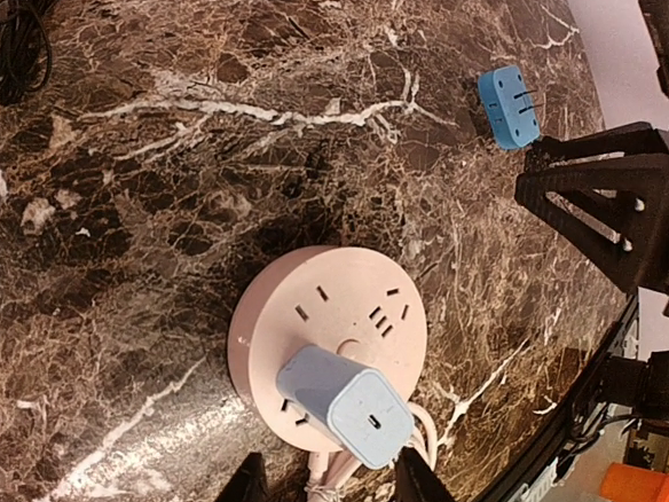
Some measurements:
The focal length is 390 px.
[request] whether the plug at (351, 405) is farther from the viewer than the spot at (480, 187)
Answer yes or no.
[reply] no
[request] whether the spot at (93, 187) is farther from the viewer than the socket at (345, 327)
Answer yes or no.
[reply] no
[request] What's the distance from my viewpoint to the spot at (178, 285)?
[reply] 16.4 centimetres
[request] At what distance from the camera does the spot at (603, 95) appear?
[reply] 44.6 centimetres
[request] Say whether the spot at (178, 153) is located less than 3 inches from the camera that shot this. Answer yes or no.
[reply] no
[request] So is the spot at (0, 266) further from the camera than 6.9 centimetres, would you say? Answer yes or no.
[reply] yes
